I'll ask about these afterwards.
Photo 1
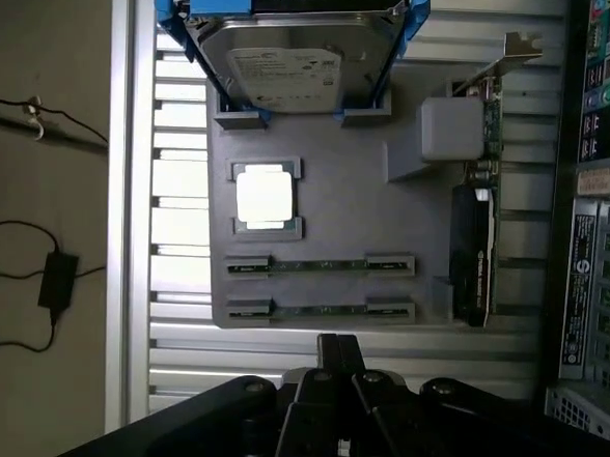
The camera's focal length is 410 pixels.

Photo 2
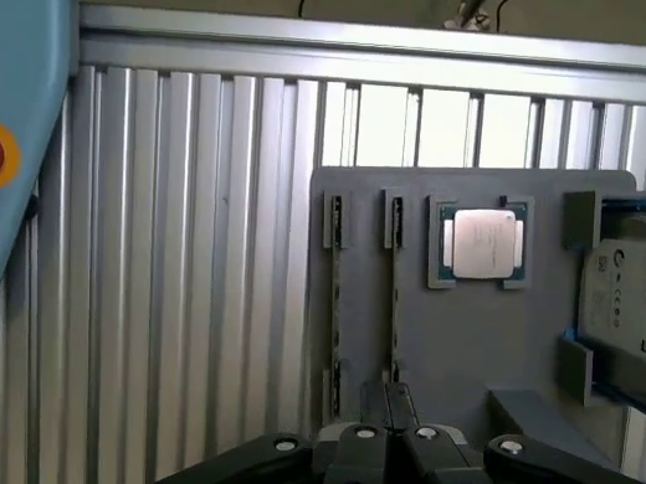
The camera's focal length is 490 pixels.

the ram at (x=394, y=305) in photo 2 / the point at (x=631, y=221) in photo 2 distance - 5.5in
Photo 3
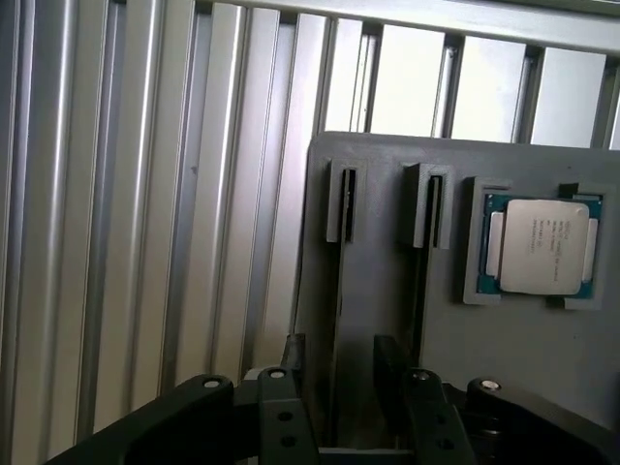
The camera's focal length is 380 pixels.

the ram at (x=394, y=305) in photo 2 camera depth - 12.0in
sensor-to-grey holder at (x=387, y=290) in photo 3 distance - 7.1in
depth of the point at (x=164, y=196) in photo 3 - 7.2in
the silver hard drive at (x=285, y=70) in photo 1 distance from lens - 9.0in
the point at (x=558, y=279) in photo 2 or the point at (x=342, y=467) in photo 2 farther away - The point at (x=558, y=279) in photo 2
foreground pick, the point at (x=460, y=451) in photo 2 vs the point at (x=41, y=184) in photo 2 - The point at (x=460, y=451) in photo 2
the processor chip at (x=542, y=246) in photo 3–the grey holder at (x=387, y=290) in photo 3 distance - 2.8in
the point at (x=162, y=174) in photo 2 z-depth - 12.6in
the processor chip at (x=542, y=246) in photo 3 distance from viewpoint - 6.5in
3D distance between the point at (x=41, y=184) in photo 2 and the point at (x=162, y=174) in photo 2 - 3.1in
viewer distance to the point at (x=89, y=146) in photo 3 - 7.1in
